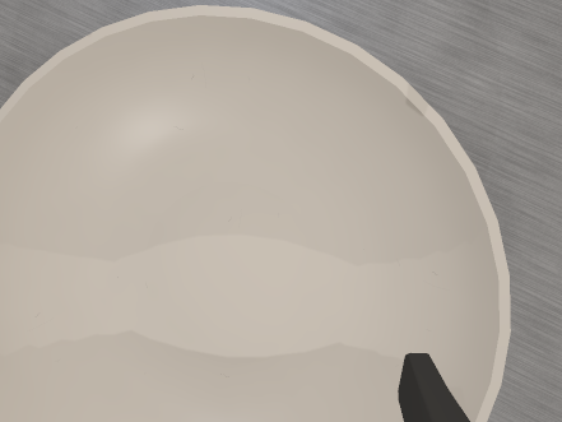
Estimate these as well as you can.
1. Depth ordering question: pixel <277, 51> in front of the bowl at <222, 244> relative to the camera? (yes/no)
yes
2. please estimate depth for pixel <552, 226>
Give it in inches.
~7in
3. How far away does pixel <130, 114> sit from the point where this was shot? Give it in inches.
~7in
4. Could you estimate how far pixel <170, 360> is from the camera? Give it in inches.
~8in
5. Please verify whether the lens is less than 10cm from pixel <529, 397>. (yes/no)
no
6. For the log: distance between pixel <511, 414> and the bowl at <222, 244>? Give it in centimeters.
~13cm
